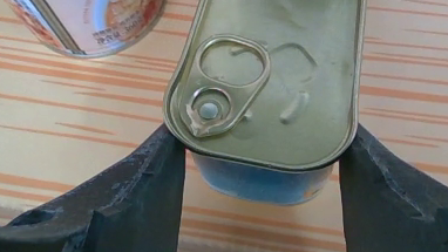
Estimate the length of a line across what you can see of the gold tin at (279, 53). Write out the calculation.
Physical size ≈ 5.2 cm
Edge pixels: (188, 40), (359, 65)
Size in the image = √((359 - 188)² + (65 - 40)²) = 173 px
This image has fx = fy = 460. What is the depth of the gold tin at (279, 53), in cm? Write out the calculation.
Distance = focal length × physical size / size in the image = 460 × 5.2 / 173 = 13.8 cm
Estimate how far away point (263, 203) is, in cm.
16.5
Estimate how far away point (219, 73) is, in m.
0.136
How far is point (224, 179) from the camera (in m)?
0.143
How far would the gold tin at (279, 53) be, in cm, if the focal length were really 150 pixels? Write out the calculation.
Distance = focal length × physical size / size in the image = 150 × 5.2 / 173 = 4.5 cm
